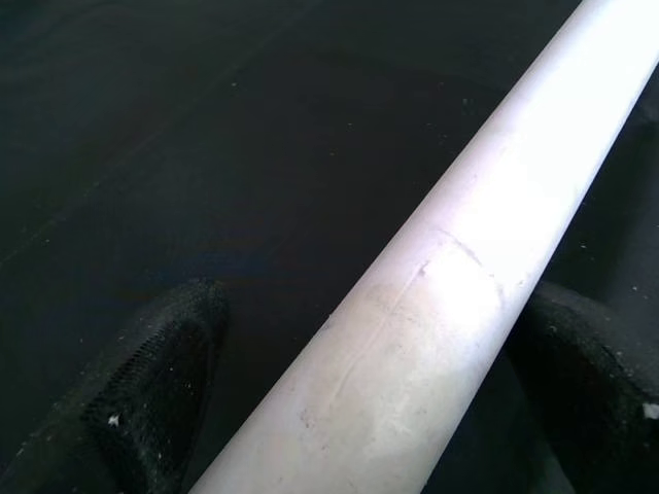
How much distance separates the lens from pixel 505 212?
0.09 m

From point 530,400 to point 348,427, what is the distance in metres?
0.04

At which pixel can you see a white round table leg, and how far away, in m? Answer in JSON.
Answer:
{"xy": [453, 288], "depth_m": 0.079}

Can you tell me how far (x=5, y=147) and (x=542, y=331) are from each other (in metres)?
0.24

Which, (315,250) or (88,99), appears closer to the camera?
(315,250)

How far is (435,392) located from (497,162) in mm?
54

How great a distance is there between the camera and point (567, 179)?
9.7 centimetres

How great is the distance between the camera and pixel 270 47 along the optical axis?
0.21 metres

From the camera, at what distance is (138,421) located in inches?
2.46

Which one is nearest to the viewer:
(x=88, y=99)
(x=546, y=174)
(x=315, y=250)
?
(x=546, y=174)

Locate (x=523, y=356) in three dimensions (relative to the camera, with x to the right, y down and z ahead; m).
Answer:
(0.041, 0.024, 0.089)

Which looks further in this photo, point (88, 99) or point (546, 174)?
point (88, 99)

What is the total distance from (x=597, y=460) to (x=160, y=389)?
0.07 metres

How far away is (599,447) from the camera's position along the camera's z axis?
67 millimetres

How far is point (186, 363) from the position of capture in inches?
3.05

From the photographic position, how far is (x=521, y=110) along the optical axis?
10.6cm

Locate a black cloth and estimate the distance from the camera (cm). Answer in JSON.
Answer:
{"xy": [205, 134], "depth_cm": 17.9}

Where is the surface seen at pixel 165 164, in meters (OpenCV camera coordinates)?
(-0.069, -0.033, 0.174)

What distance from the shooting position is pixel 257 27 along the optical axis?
0.22 metres
